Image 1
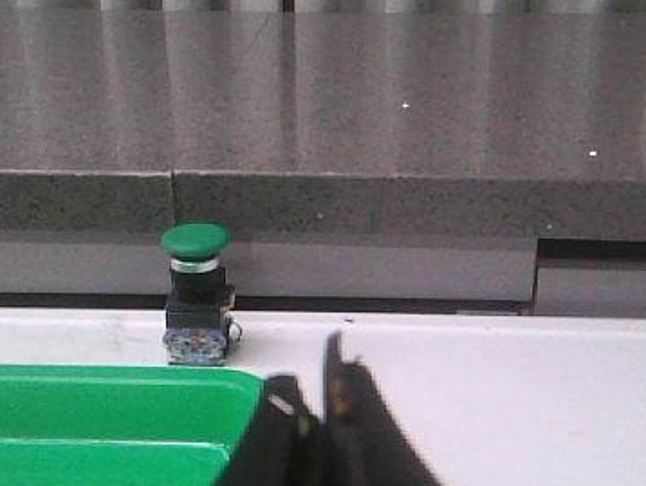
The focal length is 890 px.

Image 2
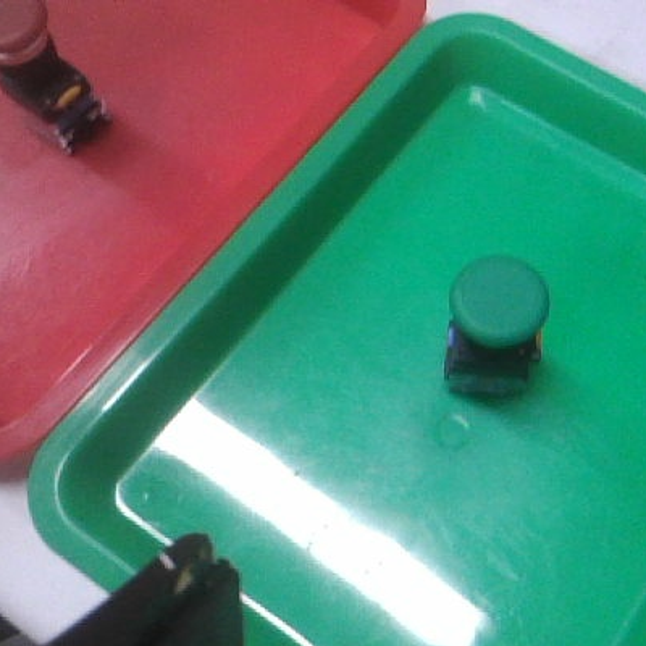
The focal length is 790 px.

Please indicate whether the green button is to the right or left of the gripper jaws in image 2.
right

